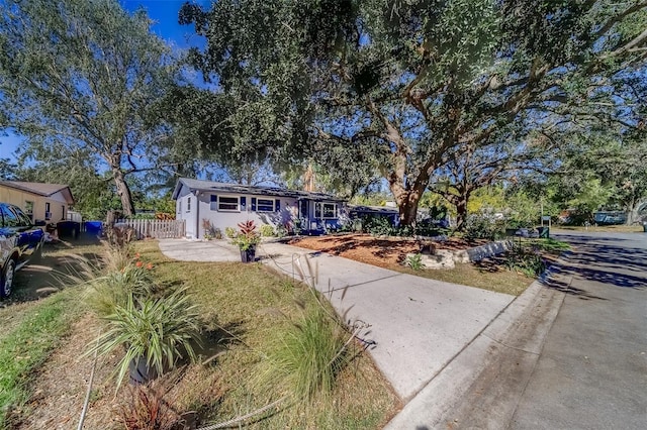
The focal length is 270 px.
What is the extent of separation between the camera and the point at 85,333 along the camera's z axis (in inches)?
142

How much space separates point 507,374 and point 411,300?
86.5 inches

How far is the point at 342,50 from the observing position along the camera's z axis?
7215mm

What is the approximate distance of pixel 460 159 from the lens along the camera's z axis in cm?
1848

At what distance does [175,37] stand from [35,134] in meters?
10.2

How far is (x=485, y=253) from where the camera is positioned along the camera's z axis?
33.0ft

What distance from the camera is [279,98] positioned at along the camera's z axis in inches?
265

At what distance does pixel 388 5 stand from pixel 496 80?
3899 mm

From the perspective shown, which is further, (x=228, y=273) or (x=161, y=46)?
(x=161, y=46)

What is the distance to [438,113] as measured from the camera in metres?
10.2

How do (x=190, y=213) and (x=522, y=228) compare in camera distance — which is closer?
(x=190, y=213)

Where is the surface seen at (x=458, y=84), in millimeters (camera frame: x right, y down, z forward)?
(3084, -2992, 6105)

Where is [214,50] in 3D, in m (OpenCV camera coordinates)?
(-3.49, -5.27, 8.58)

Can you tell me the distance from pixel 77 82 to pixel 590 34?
23742mm

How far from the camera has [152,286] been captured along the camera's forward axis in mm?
4609

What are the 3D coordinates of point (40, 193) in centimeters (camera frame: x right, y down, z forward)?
(-1540, -118, 1456)

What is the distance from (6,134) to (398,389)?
2505 cm

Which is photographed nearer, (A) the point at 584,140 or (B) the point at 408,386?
(B) the point at 408,386

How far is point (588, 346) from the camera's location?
3.75 metres

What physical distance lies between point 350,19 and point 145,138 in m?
17.9

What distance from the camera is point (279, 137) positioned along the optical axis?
820cm

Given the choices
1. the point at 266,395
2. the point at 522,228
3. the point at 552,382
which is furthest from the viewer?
the point at 522,228

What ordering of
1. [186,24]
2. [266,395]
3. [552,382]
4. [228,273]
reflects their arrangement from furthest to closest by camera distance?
[186,24] > [228,273] > [552,382] > [266,395]
